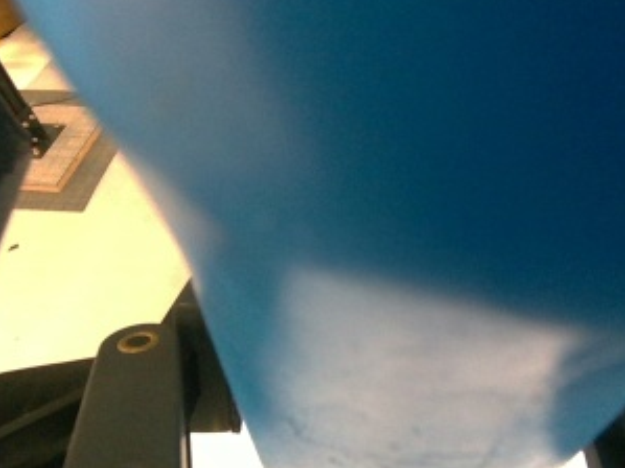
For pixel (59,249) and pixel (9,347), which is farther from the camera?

Pixel (59,249) is more distant.

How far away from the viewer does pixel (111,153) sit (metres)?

About 1.53 meters.

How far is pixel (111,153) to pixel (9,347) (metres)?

Close to 0.71 meters.

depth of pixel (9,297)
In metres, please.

Roughly 1.16 meters from the viewpoint.

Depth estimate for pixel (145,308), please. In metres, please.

Depth: 1.12 meters.

